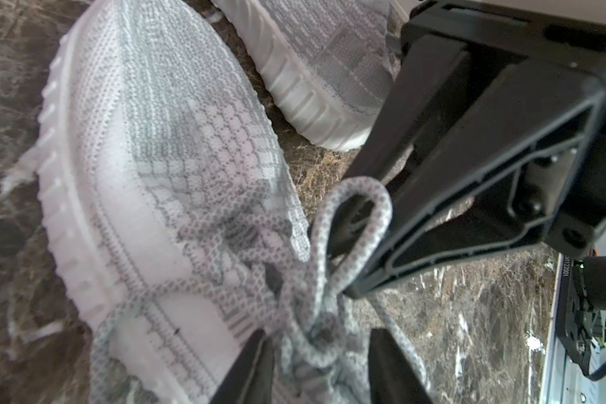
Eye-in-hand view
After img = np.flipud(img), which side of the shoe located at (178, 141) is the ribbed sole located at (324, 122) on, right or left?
Right.
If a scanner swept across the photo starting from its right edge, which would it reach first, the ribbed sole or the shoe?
The ribbed sole.
